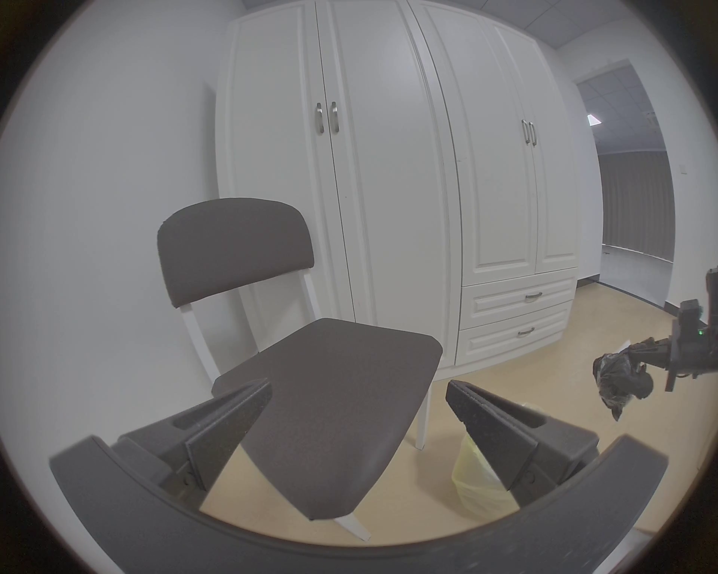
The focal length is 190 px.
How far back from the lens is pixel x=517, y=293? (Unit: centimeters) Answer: 68.1
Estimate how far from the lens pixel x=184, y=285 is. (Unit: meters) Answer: 0.293
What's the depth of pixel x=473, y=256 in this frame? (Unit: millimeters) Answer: 629
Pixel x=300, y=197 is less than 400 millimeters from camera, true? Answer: No
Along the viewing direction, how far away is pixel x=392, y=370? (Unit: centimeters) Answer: 32.5
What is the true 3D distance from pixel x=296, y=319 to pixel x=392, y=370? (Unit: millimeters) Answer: 440
